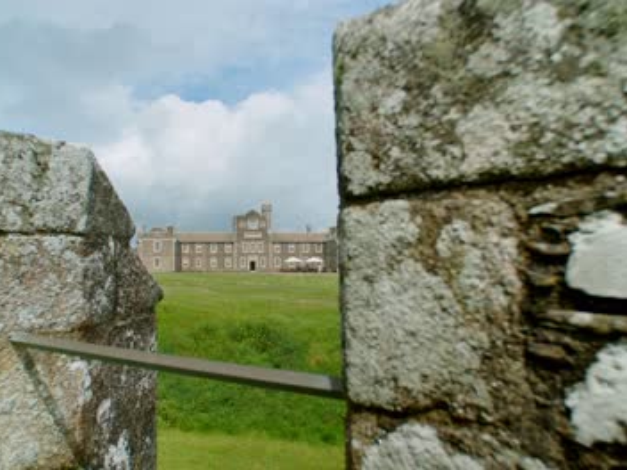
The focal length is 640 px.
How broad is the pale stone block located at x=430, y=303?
Probably around 0.33 m.

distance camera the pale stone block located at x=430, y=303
About 1.20 m.

